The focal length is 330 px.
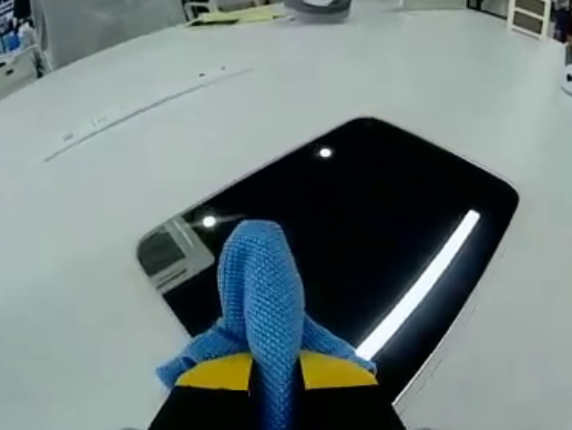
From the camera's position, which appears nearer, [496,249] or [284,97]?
[496,249]

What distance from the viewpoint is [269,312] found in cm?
11.2

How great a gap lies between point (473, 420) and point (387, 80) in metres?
0.37

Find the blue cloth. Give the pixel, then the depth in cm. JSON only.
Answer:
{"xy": [262, 298], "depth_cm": 11.6}

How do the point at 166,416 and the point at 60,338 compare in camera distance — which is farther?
the point at 60,338

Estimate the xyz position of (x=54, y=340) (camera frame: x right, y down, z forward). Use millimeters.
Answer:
(-130, 72, 139)

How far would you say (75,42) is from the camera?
2.442 ft

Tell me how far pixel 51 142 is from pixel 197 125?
205 millimetres

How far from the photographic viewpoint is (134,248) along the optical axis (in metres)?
0.19

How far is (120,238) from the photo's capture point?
196mm

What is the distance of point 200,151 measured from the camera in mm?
267

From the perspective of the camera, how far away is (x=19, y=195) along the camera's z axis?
0.24 metres

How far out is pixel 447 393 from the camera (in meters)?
0.12

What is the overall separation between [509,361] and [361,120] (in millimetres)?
230

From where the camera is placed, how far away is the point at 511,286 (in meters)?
0.15

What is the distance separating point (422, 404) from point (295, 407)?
67 mm

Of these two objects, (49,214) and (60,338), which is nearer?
(60,338)

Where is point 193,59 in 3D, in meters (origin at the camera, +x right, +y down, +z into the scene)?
(-0.155, -0.267, 0.495)
